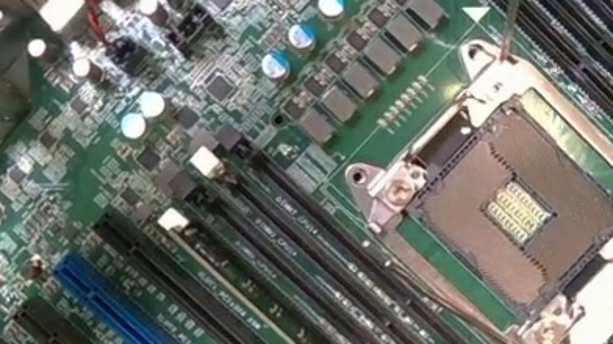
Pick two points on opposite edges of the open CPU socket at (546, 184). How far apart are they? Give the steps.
Physical size: about 6.4 cm
Opposite edges: (467, 268), (598, 130)
Size in pixels = sqrt((598 - 467)^2 + (268 - 130)^2) = 190 px
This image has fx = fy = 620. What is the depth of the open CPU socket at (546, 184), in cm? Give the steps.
Distance = focal length * physical size / size in pixels = 620 * 6.4 / 190 = 20.9 cm
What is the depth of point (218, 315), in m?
0.211
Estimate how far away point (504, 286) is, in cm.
21.0
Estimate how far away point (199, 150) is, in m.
0.189
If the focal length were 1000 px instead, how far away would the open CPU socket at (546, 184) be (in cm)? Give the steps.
Distance = focal length * physical size / size in pixels = 1000 * 6.4 / 190 = 33.7 cm
